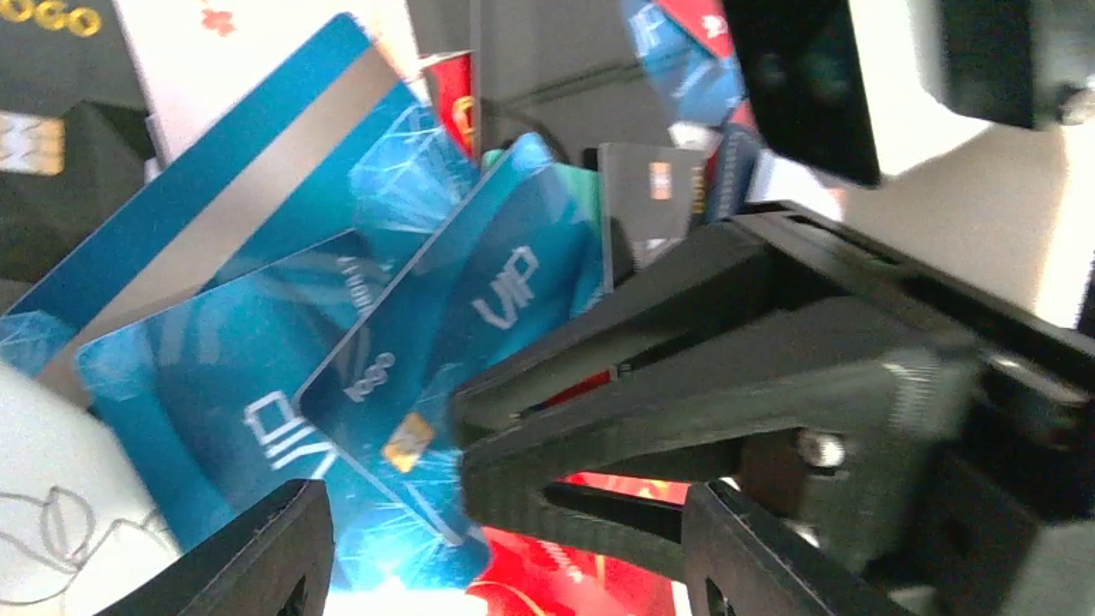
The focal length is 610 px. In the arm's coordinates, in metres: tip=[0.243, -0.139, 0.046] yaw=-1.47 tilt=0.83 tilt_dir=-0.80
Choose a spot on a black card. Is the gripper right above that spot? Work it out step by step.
Black card: pixel (10, 96)
Where the gripper would land: (385, 467)
Gap right in the image ≈ -0.062 m
Gap up in the image ≈ 0.065 m
Image right, in the arm's axes = (cos(yaw), sin(yaw)) = (cos(-1.47), sin(-1.47)) = (0.101, -0.995)
Image up, in the arm's axes = (-sin(yaw), cos(yaw)) = (0.995, 0.101)
Move = gap right × image right + gap up × image up = -0.062 × (0.101, -0.995) + 0.065 × (0.995, 0.101) = (0.058, 0.068) m
Goal = tip + move = (0.243, -0.139) + (0.058, 0.068) = (0.301, -0.071) m
Distance to move = √(0.058² + 0.068²) = 0.089 m
Lined up (within 0.02 m)? 0.089 ≥ 0.02, so no
